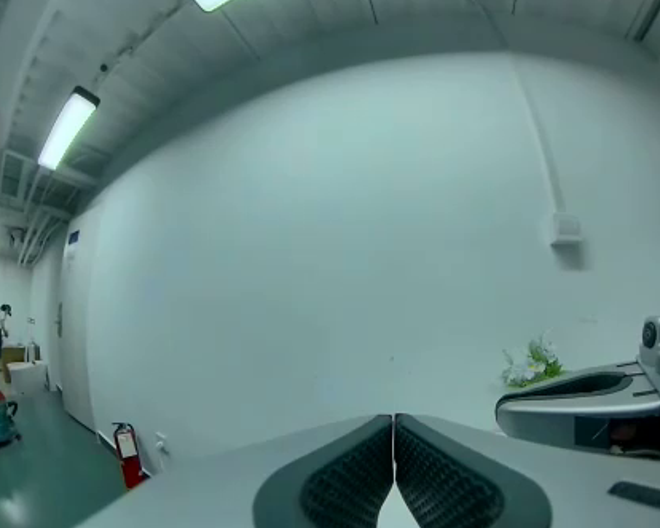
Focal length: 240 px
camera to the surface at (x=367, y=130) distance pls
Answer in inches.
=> 33.7 in
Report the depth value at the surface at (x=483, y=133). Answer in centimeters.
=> 67.0 cm
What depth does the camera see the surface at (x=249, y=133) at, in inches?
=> 44.7 in
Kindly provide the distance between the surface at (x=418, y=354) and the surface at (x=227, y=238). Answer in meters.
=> 0.870 m
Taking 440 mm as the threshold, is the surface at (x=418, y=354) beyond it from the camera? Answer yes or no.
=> Yes
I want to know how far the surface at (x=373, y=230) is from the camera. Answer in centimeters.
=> 75.5 cm
